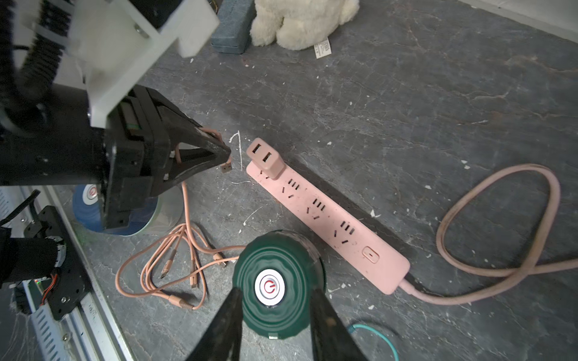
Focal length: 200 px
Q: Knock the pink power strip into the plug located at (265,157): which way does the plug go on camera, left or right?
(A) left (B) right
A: (A) left
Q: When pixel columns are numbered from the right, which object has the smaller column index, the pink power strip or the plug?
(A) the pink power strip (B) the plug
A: (A) the pink power strip
